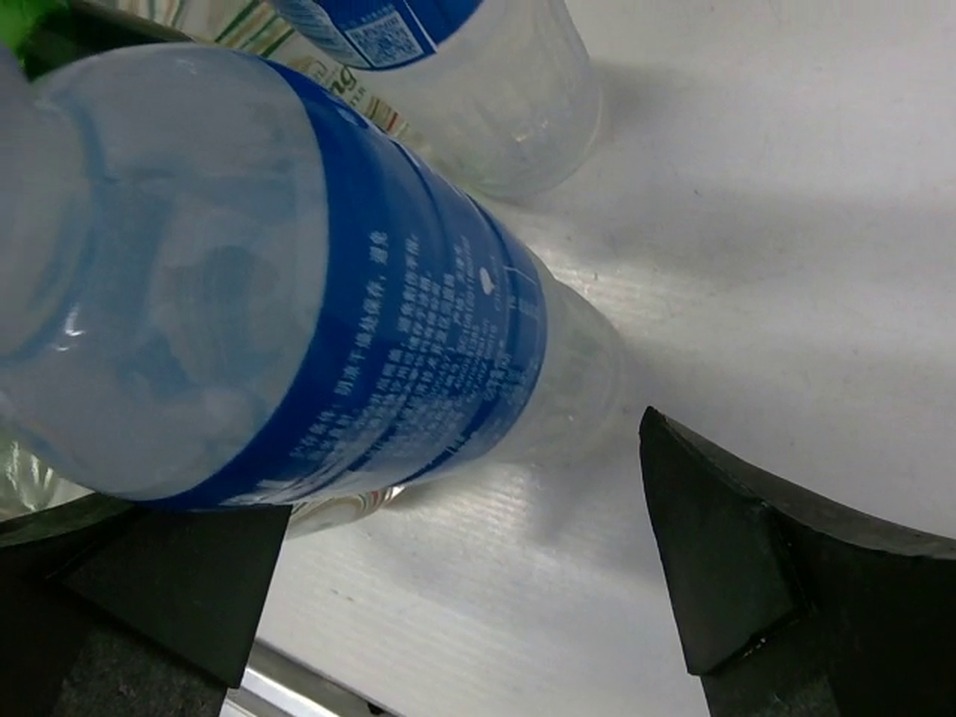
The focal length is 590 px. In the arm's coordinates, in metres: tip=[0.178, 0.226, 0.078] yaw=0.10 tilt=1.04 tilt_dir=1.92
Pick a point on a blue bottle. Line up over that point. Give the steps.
Blue bottle: pixel (299, 329)
Spot straight below the gripper: (469, 428)
Error right in the picture ≈ 0.020 m (as if seen from straight overhead; perspective puts the point's pixel left of the landing spot)
Error up in the picture ≈ 0.012 m
Picture right, in the arm's axes = (cos(yaw), sin(yaw)) = (cos(0.10), sin(0.10)) = (0.995, 0.100)
Picture up, in the arm's axes = (-sin(yaw), cos(yaw)) = (-0.100, 0.995)
Move = error right × picture right + error up × picture up = 0.020 × (0.995, 0.100) + 0.012 × (-0.100, 0.995) = (0.019, 0.014) m
New position = tip + move = (0.178, 0.226) + (0.019, 0.014) = (0.197, 0.240) m
Distance to move = √(0.019² + 0.014²) = 0.024 m
Already lined up (within 0.02 m)? 0.024 ≥ 0.02, so no
